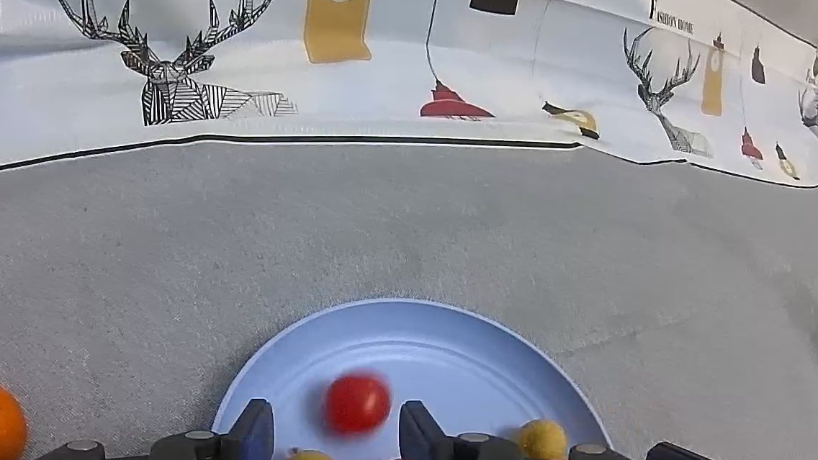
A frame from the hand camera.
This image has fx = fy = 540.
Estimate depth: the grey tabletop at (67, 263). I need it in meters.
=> about 0.265 m
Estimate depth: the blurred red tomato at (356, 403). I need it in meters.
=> about 0.236 m
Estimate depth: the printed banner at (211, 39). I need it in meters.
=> about 0.411 m
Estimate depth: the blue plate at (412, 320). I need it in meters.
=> about 0.276 m
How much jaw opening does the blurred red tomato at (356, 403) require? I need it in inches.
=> about 1.2 in
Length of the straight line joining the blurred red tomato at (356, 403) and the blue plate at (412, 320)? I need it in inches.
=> about 2.4 in
